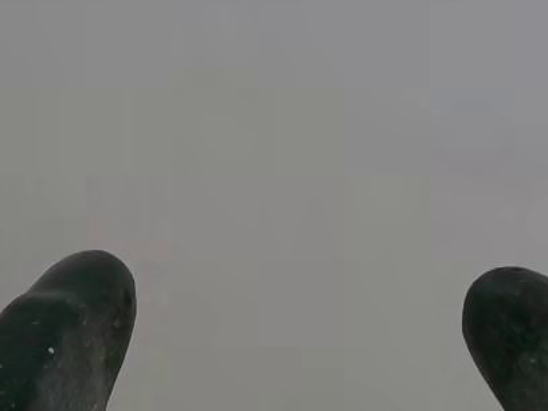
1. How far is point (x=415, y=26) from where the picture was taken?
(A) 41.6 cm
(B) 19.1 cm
(B) 19.1 cm
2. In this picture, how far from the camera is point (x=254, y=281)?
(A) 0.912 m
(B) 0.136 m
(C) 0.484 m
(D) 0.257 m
(D) 0.257 m
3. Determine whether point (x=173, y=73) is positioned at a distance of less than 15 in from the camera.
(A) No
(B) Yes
(B) Yes
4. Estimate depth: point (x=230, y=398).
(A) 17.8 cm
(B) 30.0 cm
(B) 30.0 cm
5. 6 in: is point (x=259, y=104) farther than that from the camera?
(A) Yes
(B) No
(A) Yes
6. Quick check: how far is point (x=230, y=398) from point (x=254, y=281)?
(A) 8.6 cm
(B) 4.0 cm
(A) 8.6 cm
